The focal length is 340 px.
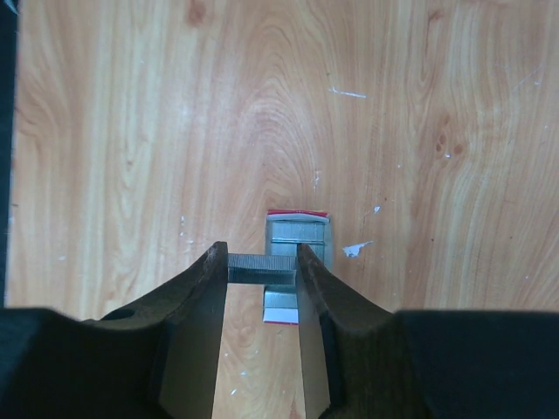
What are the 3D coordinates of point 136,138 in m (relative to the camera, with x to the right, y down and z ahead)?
(-0.089, -0.044, 0.214)

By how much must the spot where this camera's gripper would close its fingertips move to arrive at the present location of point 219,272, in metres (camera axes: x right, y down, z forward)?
(-0.013, 0.003, -0.034)

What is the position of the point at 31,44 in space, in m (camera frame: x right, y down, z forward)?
(-0.158, -0.105, 0.216)

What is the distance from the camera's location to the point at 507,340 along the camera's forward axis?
0.032m

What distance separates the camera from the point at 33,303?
0.743ft

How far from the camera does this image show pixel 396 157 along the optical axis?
20.2cm

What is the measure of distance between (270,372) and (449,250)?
0.134 m

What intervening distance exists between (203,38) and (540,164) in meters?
0.213

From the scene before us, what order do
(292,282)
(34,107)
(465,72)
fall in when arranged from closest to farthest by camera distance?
1. (292,282)
2. (465,72)
3. (34,107)

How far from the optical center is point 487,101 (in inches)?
7.69

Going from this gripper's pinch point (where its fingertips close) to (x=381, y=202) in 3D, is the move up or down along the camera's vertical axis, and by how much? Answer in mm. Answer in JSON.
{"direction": "up", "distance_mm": 23}

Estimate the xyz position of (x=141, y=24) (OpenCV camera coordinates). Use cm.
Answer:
(-8.5, -11.4, 21.0)

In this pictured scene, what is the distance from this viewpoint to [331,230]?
0.205 m

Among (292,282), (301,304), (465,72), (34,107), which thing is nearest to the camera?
(301,304)

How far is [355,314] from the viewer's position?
75 millimetres

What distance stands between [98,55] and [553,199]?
11.39 inches

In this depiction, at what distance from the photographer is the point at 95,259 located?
0.724ft

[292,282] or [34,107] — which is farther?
[34,107]

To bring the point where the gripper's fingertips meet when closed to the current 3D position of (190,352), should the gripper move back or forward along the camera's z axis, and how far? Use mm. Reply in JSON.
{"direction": "back", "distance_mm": 72}

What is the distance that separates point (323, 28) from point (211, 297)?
173mm

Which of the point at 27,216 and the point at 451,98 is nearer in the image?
the point at 451,98

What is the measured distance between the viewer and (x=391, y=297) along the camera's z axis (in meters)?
0.206

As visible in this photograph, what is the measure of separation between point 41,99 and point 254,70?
0.460 ft

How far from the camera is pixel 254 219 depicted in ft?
0.691

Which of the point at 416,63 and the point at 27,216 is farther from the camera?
the point at 27,216

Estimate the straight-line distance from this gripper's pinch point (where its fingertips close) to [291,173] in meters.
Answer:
0.072

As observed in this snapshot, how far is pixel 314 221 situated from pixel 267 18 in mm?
125
